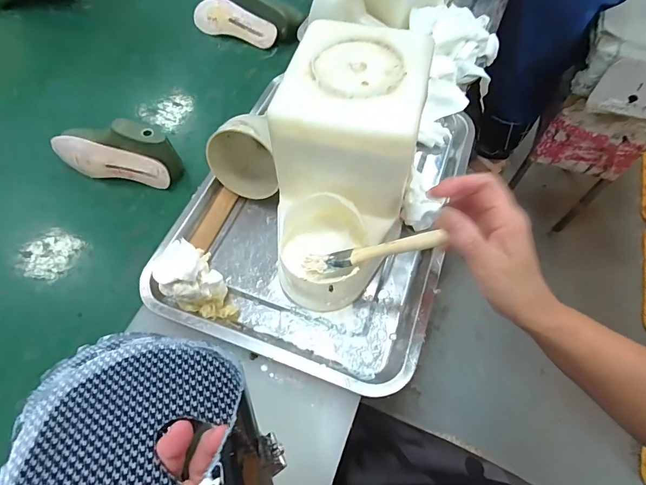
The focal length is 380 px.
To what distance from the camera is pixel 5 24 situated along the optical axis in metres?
0.715

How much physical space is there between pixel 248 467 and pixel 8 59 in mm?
837

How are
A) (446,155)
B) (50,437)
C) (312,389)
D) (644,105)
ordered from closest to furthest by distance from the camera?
(50,437) < (312,389) < (446,155) < (644,105)

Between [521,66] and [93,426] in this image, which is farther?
[521,66]

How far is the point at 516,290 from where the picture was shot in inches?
11.30

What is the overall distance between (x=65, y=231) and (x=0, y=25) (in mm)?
534

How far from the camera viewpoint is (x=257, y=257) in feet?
1.391

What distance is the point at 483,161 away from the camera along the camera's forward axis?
4.583 feet

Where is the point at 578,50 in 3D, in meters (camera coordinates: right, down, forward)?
(0.634, -0.477, 0.935)

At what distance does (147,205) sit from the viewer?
51.5cm

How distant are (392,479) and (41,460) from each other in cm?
33.5

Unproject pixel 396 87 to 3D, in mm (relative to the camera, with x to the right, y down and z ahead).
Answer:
(62, -131, 318)

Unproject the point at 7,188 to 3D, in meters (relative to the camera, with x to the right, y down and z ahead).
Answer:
(-0.438, -0.075, 0.523)

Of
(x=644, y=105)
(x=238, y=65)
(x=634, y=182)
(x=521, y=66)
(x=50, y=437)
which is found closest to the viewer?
(x=50, y=437)

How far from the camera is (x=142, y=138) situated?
0.486 metres

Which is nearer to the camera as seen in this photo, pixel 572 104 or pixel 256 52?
pixel 256 52

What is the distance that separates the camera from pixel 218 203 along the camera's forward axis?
0.447 m

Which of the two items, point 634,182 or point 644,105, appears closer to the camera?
point 644,105

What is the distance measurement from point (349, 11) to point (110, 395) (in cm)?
53.9

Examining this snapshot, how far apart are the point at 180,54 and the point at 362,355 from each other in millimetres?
626

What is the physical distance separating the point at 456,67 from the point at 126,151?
1.517ft

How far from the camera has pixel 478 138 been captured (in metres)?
1.315

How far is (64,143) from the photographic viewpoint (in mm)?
505
